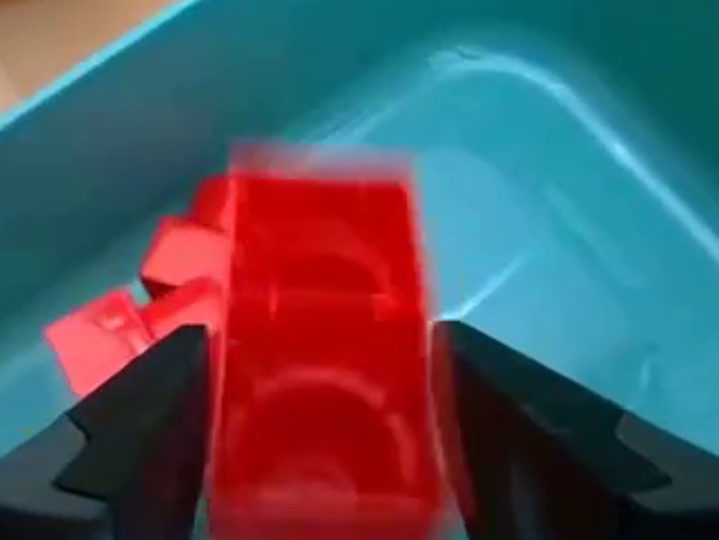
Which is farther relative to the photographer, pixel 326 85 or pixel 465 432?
pixel 326 85

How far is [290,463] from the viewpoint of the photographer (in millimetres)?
94

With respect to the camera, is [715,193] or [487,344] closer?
[487,344]

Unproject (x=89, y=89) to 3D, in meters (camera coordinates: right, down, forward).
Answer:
(-0.059, -0.039, 0.148)

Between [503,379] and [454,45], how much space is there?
158mm

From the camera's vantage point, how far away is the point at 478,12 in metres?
0.21

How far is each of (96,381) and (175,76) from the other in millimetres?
73

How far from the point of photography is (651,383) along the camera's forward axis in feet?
0.69

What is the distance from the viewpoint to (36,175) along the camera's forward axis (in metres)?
0.16

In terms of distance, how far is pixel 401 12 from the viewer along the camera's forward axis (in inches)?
7.91

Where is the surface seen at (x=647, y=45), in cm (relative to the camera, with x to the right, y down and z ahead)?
(7.5, -6.0, 19.8)

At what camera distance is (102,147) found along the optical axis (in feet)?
0.54

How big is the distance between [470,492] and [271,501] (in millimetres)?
25

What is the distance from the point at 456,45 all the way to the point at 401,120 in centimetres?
2.8

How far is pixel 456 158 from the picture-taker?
0.726 feet

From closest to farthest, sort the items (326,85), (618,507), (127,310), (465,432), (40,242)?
(618,507) → (465,432) → (127,310) → (40,242) → (326,85)

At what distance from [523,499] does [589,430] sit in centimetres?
1.2

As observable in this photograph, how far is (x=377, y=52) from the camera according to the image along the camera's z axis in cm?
20.9

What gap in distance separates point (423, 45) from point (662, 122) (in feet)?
0.23

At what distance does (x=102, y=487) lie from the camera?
59 millimetres

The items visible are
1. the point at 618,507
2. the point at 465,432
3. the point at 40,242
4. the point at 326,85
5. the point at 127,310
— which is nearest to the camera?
the point at 618,507

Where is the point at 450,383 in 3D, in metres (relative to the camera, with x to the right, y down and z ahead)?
(0.011, 0.015, 0.099)

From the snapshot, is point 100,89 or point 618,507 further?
point 100,89
